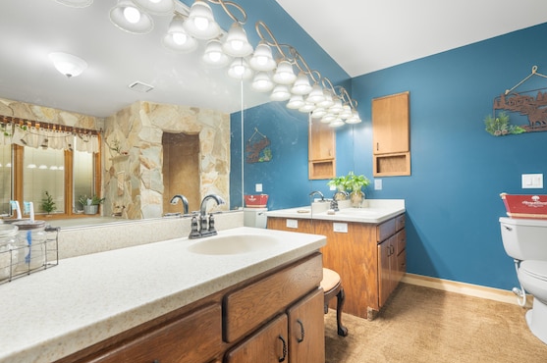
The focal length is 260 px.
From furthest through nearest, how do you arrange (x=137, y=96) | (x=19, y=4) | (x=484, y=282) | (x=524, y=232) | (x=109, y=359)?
1. (x=484, y=282)
2. (x=524, y=232)
3. (x=137, y=96)
4. (x=19, y=4)
5. (x=109, y=359)

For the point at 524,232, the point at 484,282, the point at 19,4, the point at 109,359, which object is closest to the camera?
the point at 109,359

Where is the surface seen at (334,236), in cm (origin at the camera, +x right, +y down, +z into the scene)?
(50, 46, 216)

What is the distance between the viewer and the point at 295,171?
2.38m

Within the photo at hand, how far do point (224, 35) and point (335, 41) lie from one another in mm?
1444

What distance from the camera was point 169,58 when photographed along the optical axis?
1.27 m

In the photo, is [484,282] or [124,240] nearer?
[124,240]

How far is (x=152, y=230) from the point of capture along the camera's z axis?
1136mm

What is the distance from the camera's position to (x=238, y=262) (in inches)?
31.6

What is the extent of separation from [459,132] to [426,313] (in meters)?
1.77

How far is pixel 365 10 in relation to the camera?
2170 millimetres

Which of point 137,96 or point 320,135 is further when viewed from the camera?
point 320,135

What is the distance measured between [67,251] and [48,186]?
0.24 m

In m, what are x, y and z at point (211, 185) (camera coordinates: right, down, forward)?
(-0.35, 0.03, 1.47)

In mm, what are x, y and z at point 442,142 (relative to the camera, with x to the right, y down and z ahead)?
(1761, -404, 2767)

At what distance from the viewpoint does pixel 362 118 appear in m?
3.25

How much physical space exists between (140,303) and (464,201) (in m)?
3.04

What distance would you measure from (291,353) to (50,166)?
3.59 feet

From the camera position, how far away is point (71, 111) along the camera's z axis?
0.95 metres

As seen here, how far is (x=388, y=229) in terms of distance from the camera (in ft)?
7.45

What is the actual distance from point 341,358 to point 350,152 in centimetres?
220

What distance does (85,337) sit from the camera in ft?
1.41
